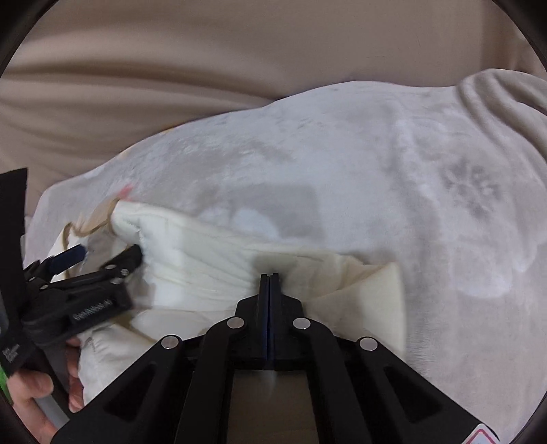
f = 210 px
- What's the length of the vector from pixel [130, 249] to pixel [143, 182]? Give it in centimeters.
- around 10 centimeters
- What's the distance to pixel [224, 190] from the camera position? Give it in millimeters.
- around 157 millimeters
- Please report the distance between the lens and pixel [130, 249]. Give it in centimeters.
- around 13 centimeters
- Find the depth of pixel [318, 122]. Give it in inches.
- around 7 inches
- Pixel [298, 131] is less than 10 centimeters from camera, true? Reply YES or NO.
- NO
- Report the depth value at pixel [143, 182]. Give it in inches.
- around 7 inches
